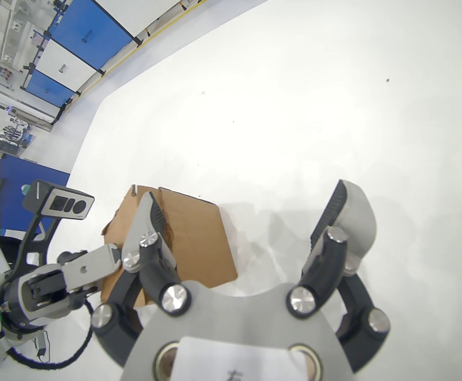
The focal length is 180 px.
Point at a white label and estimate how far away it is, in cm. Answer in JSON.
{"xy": [204, 360], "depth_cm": 4.4}
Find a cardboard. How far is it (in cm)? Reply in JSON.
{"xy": [195, 234], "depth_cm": 13.8}
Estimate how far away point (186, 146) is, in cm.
27.5
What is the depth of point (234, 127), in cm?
23.8
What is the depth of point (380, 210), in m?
0.133
